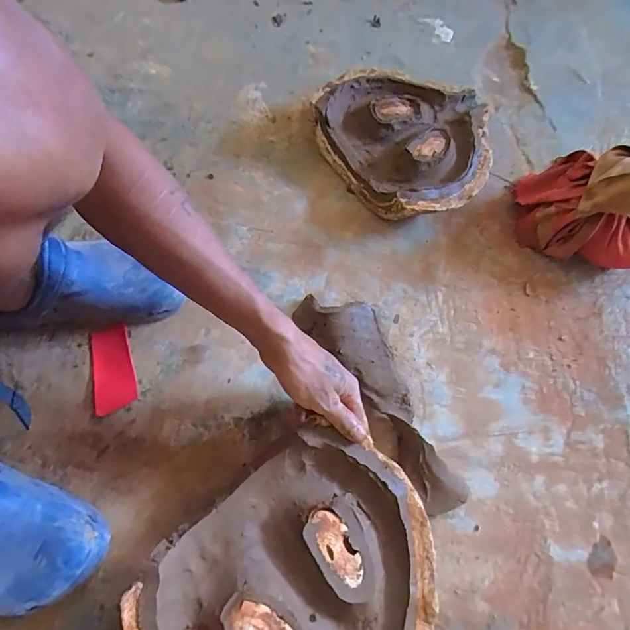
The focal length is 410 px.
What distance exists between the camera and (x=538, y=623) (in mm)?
416

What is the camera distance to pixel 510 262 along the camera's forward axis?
59.1 cm

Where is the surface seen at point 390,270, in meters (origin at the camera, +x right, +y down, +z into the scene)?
(0.105, -0.062, 0.570)

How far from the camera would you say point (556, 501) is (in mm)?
464

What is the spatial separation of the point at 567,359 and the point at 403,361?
216 mm

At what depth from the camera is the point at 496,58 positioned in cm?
74.3

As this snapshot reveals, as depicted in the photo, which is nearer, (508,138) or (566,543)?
(566,543)

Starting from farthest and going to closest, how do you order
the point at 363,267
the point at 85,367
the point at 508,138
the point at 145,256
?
the point at 508,138 → the point at 363,267 → the point at 85,367 → the point at 145,256

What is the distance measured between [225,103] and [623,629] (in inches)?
33.95

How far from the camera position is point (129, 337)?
0.508m

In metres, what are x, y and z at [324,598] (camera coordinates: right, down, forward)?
(0.009, 0.260, 0.376)

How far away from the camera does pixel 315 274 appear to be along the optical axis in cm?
56.0

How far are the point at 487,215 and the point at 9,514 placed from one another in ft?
2.216

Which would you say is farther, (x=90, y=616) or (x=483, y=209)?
(x=483, y=209)

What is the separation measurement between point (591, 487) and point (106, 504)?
54.0 centimetres

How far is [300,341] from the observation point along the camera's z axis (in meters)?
0.401

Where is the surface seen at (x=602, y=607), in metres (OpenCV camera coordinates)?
(0.296, 0.301, 0.423)

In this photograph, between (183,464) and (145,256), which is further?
(183,464)

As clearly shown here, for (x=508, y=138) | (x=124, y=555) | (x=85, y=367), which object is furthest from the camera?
(x=508, y=138)

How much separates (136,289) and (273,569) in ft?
1.089

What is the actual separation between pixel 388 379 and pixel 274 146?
404 mm

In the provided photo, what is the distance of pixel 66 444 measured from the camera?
0.459m

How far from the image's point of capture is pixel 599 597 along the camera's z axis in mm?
426
